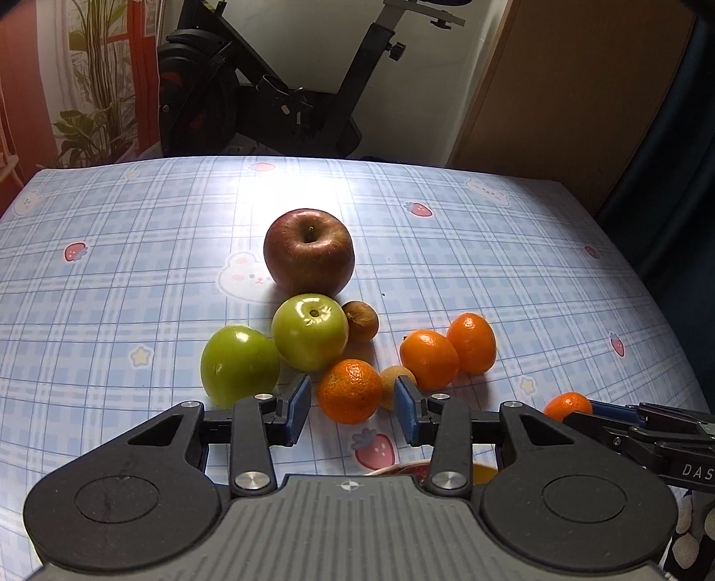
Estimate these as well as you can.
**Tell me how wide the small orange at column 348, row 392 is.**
38 millimetres

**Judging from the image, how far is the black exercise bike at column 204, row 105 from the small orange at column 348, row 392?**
1072 millimetres

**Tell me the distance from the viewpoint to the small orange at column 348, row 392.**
177 millimetres

